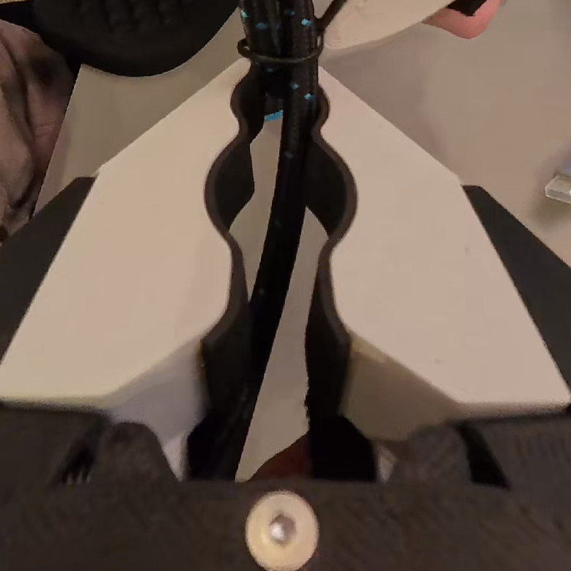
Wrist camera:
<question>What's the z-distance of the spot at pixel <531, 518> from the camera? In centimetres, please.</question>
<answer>The spot at pixel <531, 518> sits about 5.8 cm away.</answer>
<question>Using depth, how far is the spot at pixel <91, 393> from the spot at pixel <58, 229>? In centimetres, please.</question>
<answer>It's about 2.8 cm.</answer>
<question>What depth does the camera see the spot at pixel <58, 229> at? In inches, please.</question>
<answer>The depth is 3.4 in.</answer>
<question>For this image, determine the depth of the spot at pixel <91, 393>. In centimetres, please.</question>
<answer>The spot at pixel <91, 393> sits about 6.9 cm away.</answer>
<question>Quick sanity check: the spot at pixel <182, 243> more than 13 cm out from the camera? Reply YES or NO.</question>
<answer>NO.</answer>
